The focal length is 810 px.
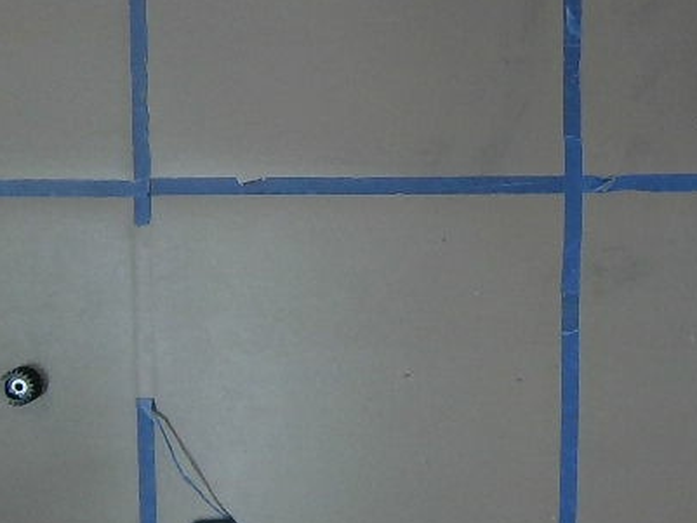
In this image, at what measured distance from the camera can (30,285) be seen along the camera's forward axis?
1.606 ft

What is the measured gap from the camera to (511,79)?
17.50 inches

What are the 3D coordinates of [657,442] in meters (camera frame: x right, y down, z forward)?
(0.178, 0.104, 0.455)

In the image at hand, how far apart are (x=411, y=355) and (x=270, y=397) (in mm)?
86

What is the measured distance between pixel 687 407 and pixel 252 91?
1.006 ft

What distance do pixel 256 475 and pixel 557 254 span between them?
21.8 cm

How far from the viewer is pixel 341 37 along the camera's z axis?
45.3 cm

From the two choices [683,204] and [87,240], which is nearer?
[683,204]

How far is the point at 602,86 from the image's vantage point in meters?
0.439

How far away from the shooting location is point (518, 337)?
45.8cm

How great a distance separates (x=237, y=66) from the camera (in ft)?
1.516

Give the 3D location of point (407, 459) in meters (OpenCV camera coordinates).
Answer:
(0.035, 0.116, 0.473)

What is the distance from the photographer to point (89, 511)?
0.499 meters

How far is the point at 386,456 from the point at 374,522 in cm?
4.0

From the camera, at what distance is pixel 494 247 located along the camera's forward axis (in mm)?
455

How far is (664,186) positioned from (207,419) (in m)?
0.295

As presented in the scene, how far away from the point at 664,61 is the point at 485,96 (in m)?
0.101

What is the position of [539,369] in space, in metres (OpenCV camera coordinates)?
(0.110, 0.062, 0.459)

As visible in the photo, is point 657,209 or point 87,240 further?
point 87,240

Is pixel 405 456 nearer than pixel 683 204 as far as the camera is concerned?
No

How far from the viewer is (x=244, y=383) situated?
1.575 feet
